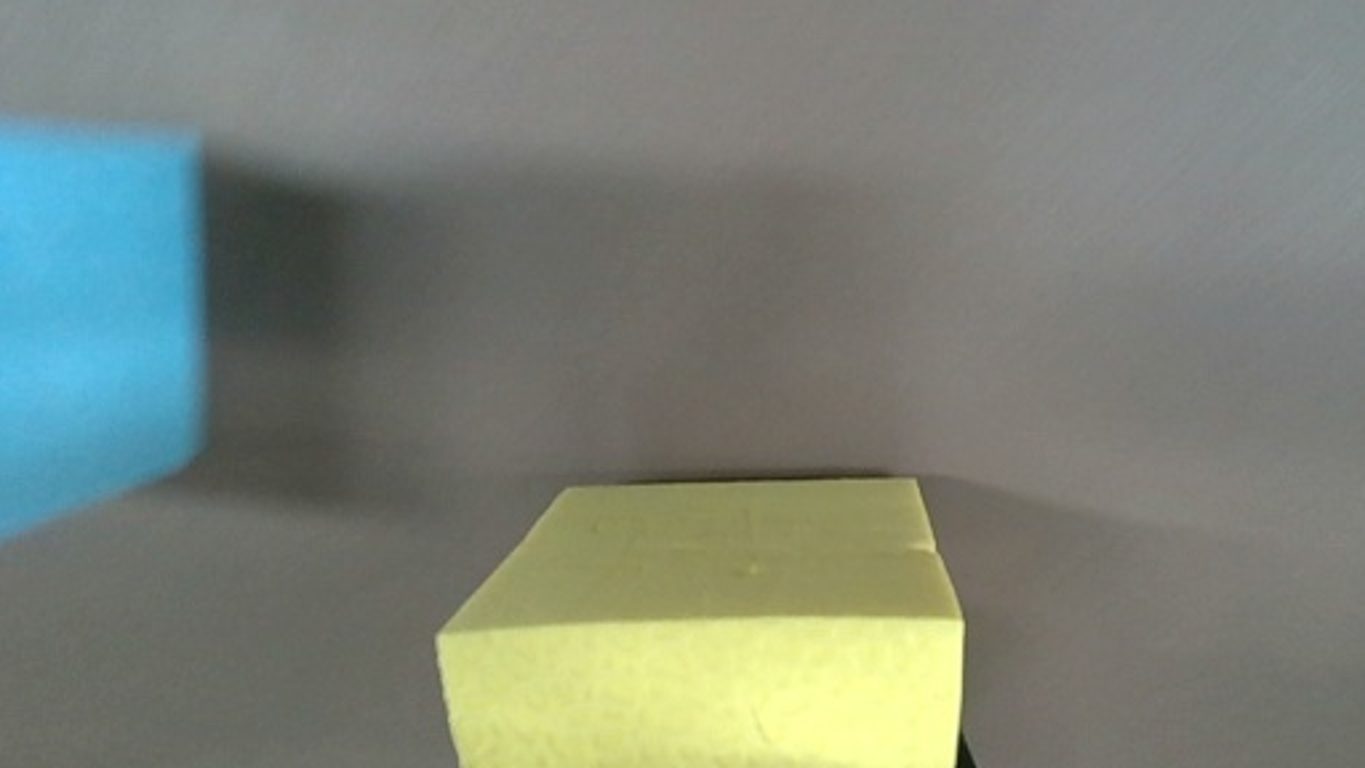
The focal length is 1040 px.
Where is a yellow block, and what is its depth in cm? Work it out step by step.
Location: (705, 678)
Edges: (454, 740), (955, 740)
Size in pixels = 955 − 454 = 501 px
True size ≈ 5.8 cm
Distance = focal length × true size ÷ size in pixels = 1040 × 5.8 ÷ 501 = 12.0 cm
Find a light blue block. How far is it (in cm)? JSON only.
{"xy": [73, 300], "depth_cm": 16.1}
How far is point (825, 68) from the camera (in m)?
0.173
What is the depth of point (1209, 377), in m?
0.177
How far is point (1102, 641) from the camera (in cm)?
18.7
